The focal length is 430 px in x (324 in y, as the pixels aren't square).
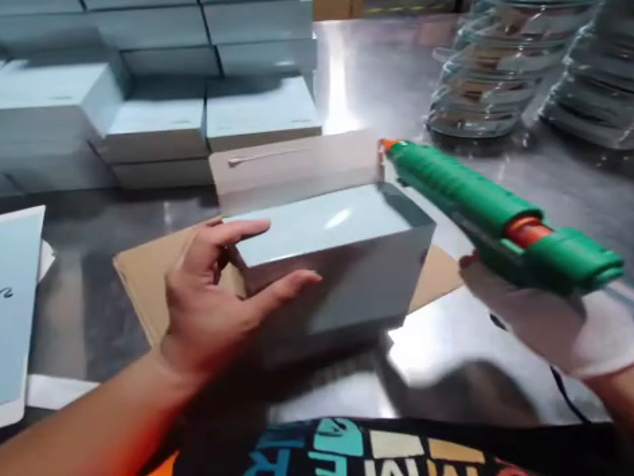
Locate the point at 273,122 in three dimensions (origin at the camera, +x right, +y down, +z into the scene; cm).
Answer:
(-5.2, -18.1, 48.3)

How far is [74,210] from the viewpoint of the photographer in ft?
1.93

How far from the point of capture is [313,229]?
29.3 cm

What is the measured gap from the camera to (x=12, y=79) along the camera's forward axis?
460 millimetres

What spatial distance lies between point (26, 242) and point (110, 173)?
6.16 inches

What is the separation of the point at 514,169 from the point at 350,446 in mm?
545

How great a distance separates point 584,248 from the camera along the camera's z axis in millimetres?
212

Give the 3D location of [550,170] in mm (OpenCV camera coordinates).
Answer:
(342, -133, 636)

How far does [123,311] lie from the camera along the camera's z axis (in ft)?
1.75

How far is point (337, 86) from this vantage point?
3773 millimetres

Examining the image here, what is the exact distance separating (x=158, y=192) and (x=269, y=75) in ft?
0.97

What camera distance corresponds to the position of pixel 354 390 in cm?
41.5

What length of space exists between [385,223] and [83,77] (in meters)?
0.43

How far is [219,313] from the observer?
0.930 feet

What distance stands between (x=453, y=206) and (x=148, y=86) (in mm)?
508

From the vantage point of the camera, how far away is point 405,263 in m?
0.32

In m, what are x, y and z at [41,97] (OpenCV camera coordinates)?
(-0.302, -0.201, 0.422)
